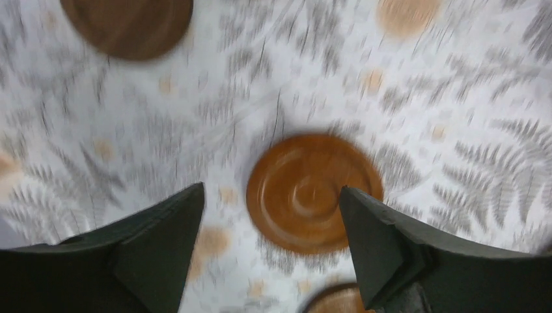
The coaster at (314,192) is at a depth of 227 mm.
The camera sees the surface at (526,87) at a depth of 201 mm.
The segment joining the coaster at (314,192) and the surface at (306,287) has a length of 104 mm.
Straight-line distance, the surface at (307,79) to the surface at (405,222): 137 mm.
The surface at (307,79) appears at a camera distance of 204 mm.
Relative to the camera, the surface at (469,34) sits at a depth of 190 mm.
